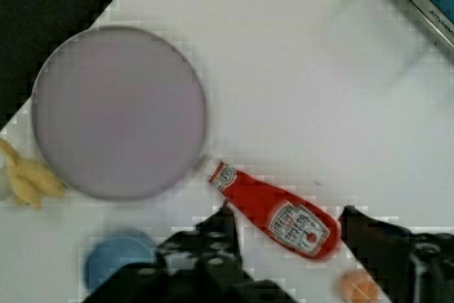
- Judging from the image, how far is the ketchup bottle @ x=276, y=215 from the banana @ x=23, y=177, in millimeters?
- 340 millimeters
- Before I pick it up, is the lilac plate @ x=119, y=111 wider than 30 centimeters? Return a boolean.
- False
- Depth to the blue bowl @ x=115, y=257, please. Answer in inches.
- 21.6 inches
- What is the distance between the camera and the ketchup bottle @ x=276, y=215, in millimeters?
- 519 millimeters
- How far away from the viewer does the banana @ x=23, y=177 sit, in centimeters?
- 53.5 centimeters
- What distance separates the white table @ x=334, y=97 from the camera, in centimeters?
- 59.0 centimeters
